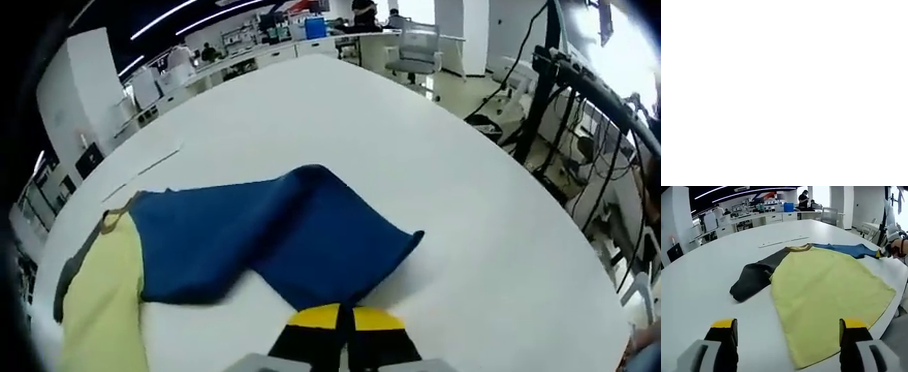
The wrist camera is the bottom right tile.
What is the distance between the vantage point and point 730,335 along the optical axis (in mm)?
73

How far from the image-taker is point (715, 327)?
0.251 feet

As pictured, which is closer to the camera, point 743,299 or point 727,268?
point 743,299

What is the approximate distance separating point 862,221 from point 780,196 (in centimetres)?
445.1

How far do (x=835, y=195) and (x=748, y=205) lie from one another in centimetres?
470.3

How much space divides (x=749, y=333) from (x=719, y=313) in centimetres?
10.6

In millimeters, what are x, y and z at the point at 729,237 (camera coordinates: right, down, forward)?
(-496, -360, 789)

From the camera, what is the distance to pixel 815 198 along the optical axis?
4572mm

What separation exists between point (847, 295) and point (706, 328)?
370 mm

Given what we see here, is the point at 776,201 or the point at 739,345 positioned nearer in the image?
the point at 739,345

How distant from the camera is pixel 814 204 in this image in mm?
3823

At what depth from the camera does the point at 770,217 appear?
2.054 m

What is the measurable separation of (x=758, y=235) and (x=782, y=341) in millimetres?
720

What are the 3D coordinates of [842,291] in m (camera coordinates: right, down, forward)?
(0.153, 0.033, 0.247)

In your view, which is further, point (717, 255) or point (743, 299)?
point (717, 255)

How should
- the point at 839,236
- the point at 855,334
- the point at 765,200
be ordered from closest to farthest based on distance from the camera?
the point at 855,334 → the point at 839,236 → the point at 765,200

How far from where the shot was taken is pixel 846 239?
1.787 feet

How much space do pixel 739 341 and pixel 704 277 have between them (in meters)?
0.342

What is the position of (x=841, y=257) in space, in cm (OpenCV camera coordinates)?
(22.8, -8.6, 37.1)

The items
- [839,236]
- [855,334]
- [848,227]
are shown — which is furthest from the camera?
[848,227]

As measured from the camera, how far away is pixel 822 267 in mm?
331

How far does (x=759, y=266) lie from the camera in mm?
336

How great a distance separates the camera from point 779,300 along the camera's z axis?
9.74 inches
